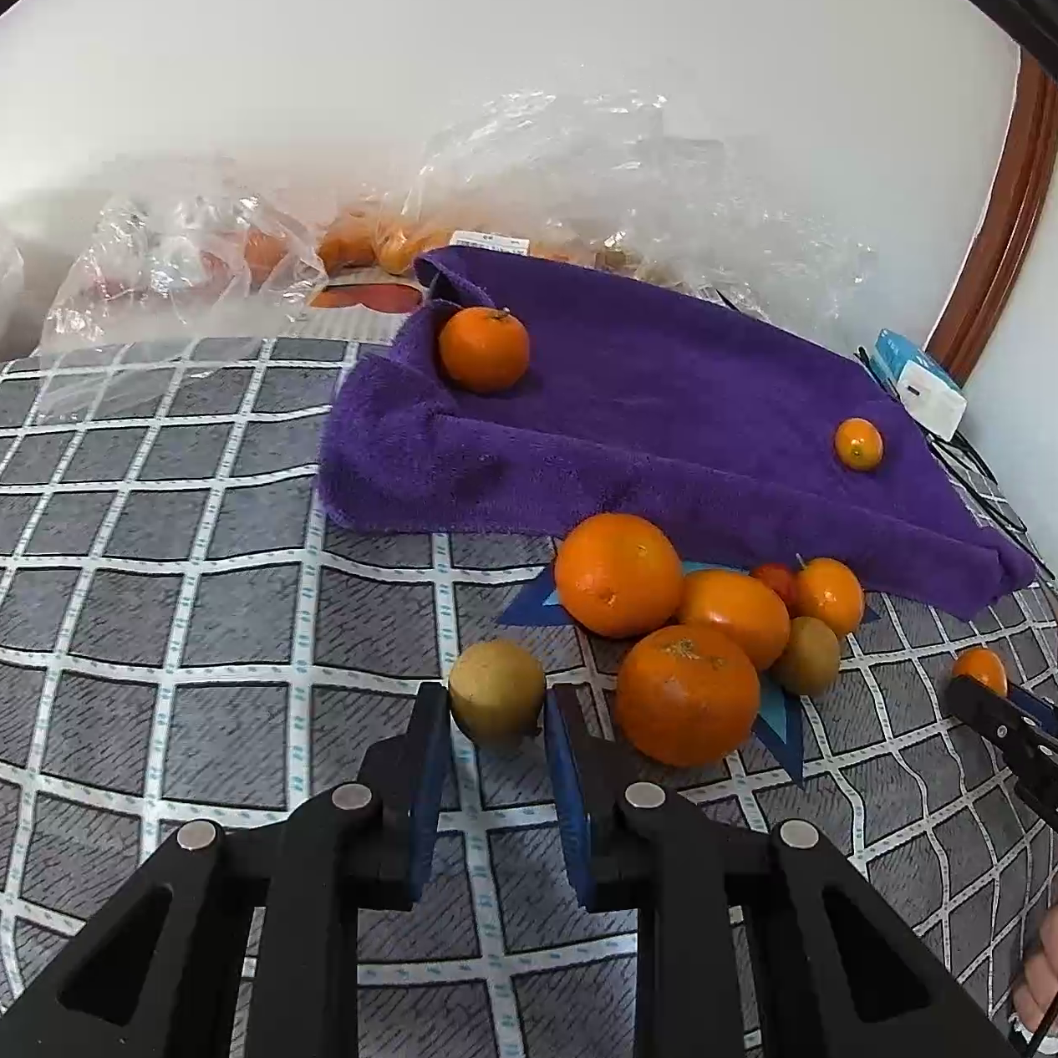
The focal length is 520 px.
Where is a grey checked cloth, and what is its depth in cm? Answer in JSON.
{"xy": [128, 573], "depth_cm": 13.8}
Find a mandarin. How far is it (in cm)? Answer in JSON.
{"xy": [485, 349], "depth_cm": 20.3}
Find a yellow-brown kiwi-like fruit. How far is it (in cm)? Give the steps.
Pixel: (497, 694)
Endpoints: (496, 638), (496, 745)
Size in pixels = 745 - 638 = 107 px
Actual size ~ 2.5 cm
Distance from the camera = focal length * actual size / size in pixels = 520 * 2.5 / 107 = 12.1 cm
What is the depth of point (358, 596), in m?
0.149
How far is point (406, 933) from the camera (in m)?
0.093
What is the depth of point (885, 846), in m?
0.117
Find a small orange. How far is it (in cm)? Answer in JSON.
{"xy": [859, 444], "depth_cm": 24.3}
